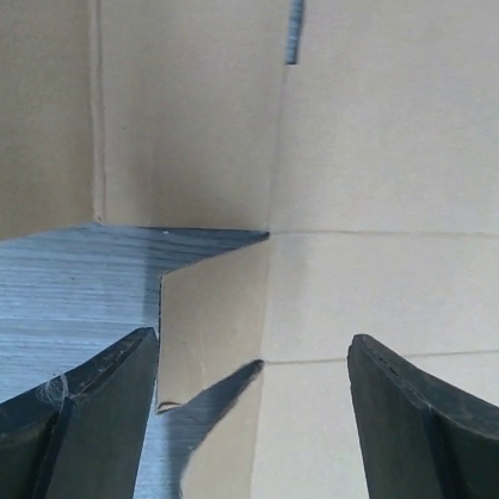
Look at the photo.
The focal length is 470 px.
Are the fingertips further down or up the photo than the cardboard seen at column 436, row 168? In the photo, the fingertips appear further down.
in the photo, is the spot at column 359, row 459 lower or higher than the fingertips The spot at column 359, row 459 is lower in the photo.
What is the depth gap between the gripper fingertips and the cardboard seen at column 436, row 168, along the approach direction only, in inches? Estimated 3.0 in.
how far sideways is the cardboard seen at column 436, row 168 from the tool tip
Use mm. 76 mm to the right, approximately.
